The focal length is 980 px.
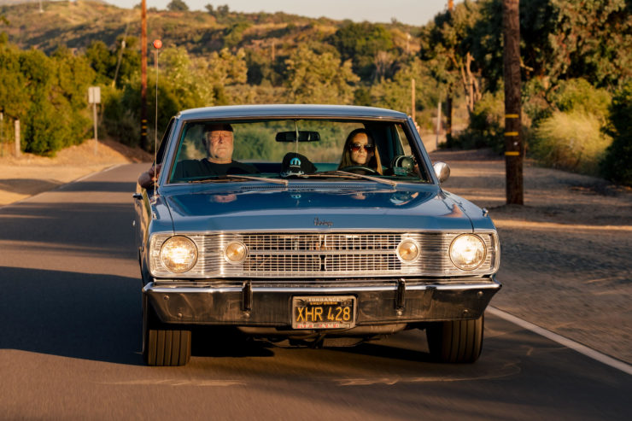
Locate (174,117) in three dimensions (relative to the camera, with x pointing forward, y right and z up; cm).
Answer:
(746, -107, 71)

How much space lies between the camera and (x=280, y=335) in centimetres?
588

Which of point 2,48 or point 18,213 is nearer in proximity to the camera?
point 18,213

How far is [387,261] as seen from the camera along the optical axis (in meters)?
5.81

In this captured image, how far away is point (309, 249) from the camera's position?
572cm

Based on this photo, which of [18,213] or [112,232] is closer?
[112,232]

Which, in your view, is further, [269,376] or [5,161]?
[5,161]

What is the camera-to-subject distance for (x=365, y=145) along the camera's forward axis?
7.61 metres

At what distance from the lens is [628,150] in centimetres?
2420

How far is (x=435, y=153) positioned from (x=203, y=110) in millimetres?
50009

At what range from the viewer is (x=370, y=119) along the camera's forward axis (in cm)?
747

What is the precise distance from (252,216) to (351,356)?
1.59 meters

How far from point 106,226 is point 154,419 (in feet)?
36.8

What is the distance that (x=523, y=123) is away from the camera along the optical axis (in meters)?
41.6

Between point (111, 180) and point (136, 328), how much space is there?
2211cm

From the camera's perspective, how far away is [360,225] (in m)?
5.73

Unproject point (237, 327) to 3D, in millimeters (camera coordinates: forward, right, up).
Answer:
(5801, -461, -690)

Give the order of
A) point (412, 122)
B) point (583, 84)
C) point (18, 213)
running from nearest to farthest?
point (412, 122)
point (18, 213)
point (583, 84)

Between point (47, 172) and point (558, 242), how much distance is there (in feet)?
77.7

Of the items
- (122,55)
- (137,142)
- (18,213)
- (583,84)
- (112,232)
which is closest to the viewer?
(112,232)

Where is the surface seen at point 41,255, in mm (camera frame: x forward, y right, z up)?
(12516, -3491, -576)

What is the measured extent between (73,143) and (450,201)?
4242 cm

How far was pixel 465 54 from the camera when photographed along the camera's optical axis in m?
57.8
